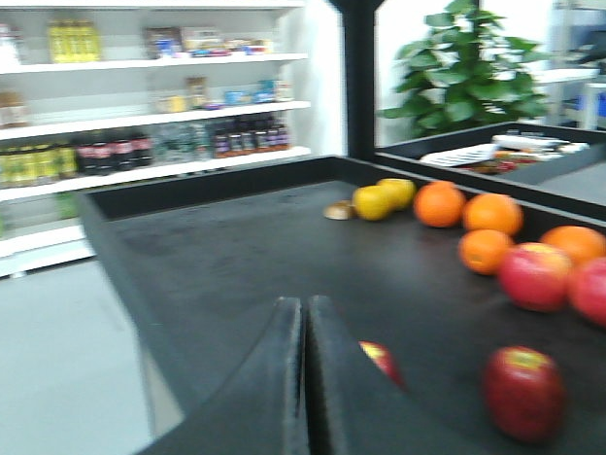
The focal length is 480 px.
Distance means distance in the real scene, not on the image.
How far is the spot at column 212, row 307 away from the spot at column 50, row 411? The distance separating the spot at column 212, row 307 and the spot at column 50, row 411 is roughly 1.10 metres.
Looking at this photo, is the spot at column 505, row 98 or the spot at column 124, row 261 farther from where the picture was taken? When the spot at column 505, row 98 and the spot at column 124, row 261 are compared by camera distance, the farther is the spot at column 505, row 98.
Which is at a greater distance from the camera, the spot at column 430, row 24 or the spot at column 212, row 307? Between the spot at column 430, row 24 and the spot at column 212, row 307, the object deeper in the scene is the spot at column 430, row 24.
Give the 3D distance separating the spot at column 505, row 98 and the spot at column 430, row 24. Taking depth into account, the spot at column 505, row 98 and the spot at column 430, row 24 are 0.62 metres apart.
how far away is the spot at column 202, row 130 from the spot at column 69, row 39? The spot at column 69, row 39 and the spot at column 202, row 130 are 0.83 metres apart.
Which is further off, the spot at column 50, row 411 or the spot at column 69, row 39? For the spot at column 50, row 411 versus the spot at column 69, row 39, the deeper object is the spot at column 69, row 39.
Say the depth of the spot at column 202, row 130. In camera coordinates, the spot at column 202, row 130 has a depth of 2.89 metres.
